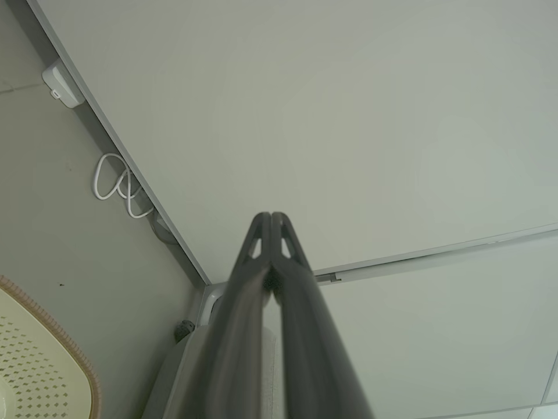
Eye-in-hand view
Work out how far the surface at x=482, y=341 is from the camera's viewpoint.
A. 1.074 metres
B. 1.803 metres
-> A. 1.074 metres
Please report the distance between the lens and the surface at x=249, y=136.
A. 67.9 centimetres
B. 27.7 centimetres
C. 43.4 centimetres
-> A. 67.9 centimetres
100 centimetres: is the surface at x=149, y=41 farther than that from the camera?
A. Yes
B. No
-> B. No
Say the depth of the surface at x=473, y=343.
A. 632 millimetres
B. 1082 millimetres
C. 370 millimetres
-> B. 1082 millimetres
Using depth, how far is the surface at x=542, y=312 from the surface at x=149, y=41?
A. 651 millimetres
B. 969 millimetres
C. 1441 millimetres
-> C. 1441 millimetres
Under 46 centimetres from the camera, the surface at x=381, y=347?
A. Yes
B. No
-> B. No
